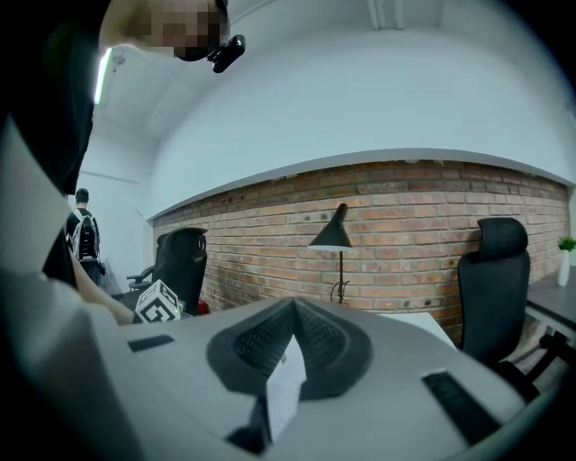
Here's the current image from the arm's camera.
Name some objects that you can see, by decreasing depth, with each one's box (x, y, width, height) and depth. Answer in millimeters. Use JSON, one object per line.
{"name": "black office chair", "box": [112, 228, 95, 88], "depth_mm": 576}
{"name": "black desk lamp", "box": [308, 203, 44, 100], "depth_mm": 400}

